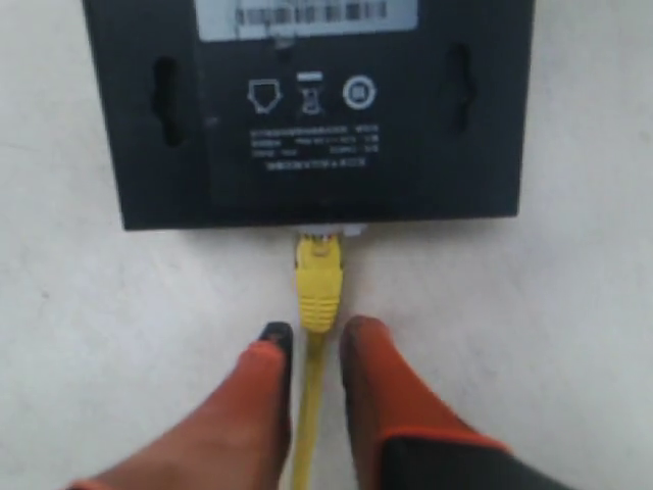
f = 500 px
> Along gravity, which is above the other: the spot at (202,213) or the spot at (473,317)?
spot at (202,213)
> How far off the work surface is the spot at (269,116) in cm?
3
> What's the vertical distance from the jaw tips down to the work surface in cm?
2
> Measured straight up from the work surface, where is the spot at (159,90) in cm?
3
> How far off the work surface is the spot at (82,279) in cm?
0
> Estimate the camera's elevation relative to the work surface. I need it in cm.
12
